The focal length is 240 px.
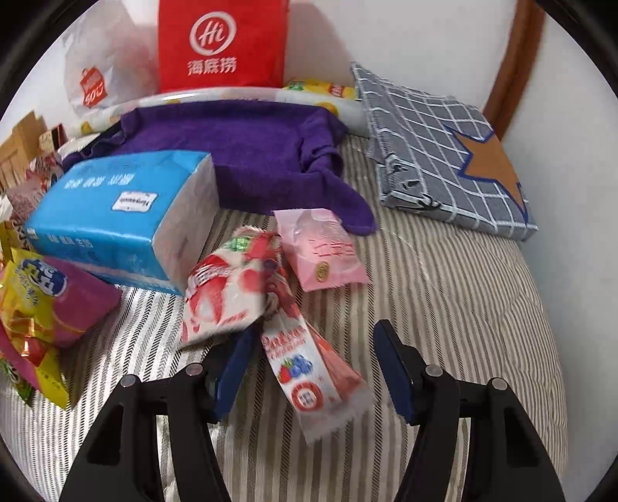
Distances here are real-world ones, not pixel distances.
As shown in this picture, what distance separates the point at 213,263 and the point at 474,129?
43.7cm

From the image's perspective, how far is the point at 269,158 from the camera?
9.04 inches

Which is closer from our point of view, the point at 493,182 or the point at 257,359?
the point at 257,359

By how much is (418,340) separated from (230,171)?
0.570 feet

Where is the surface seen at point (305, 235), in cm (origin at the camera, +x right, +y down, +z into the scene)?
(-0.5, -1.6, 13.9)

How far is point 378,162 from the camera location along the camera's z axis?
0.750ft

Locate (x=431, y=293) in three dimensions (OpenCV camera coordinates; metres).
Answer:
(0.090, 0.023, 0.164)

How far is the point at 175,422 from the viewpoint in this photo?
46 millimetres

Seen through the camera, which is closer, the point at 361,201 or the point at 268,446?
the point at 268,446

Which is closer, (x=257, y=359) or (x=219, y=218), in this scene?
(x=257, y=359)

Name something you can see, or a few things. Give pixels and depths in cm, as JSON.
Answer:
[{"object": "crumpled red-and-white packet", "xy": [220, 293], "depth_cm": 9.8}, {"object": "grey checked bag", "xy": [444, 154], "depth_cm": 25.9}, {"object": "blue tissue pack", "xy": [116, 216], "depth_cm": 8.9}, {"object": "long strawberry-printed packet", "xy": [309, 370], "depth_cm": 8.8}, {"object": "purple towel", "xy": [250, 154], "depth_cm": 23.0}, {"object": "pink packet", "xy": [324, 251], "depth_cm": 13.3}]

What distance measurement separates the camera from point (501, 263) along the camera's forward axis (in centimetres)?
20.6

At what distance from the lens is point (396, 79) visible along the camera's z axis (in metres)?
0.36

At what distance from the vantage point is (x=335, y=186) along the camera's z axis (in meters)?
0.17

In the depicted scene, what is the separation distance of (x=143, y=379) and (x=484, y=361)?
0.737 feet

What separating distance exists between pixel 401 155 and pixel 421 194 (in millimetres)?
47

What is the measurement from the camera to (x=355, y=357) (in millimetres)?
127

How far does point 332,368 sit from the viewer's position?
90 millimetres
